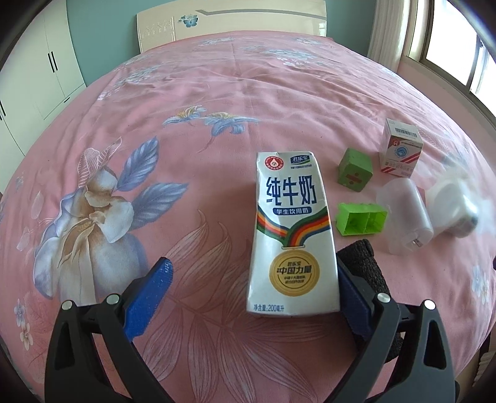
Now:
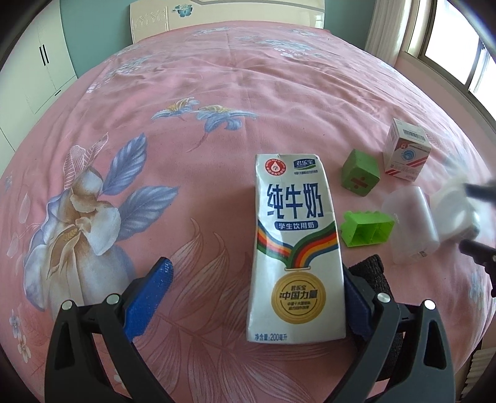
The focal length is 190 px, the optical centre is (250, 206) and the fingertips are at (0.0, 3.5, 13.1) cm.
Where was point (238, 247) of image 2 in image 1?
[240, 234]
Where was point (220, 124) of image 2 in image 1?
[225, 128]
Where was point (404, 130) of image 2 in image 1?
[396, 128]
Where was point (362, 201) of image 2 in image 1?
[357, 196]
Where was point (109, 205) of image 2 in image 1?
[123, 200]
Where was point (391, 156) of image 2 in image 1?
[385, 153]
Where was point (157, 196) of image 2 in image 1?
[168, 191]
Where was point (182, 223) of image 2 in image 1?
[190, 214]
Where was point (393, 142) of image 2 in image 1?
[386, 140]
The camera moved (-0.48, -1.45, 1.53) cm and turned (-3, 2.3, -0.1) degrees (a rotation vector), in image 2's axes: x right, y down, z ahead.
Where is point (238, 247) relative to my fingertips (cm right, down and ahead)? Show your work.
In image 1: (240, 234)
Lens distortion: small
With the camera's turn undone = (240, 234) rotated by (3, -2.3, 0.1) degrees = (232, 224)
Parallax in y = 224 - 247 = -23 px
Pixels from centre = 224 - 206 = 18 px
Depth = (focal length * move down - pixels from centre * move ahead) / parallax = (190 * (-1.45) - 18 * 1.53) / (-23) = (-275.5 - 27.54) / (-23) = -303.04 / (-23) = 13.2 cm
Right of the camera = (x - centre x) * depth / focal length = (238 - 250) * 13.2 / 190 = -0.8 cm
Down from the camera = (y - centre y) * depth / focal length = (247 - 206) * 13.2 / 190 = 2.8 cm
Offset = (right, down, depth) - fingertips = (-0.8, 2.8, 13.2) - (0.0, 3.5, 13.1) = (-0.8, -0.7, 0.1) cm
Between the fingers? yes
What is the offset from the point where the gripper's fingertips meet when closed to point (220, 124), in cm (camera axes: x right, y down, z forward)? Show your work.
In image 1: (225, 128)
Lens distortion: small
With the camera's turn undone = (225, 128) rotated by (3, -2.3, 0.1) degrees = (217, 116)
Parallax in y = 116 - 124 = -8 px, too small to triangulate
Depth by eye: about 19.1 cm
Right of the camera: about -3.2 cm
Down from the camera: about -8.9 cm
Offset = (right, down, depth) - fingertips = (-3.2, -8.9, 19.1) - (0.0, 3.5, 13.1) = (-3.2, -12.4, 6.0) cm
Between the fingers? no
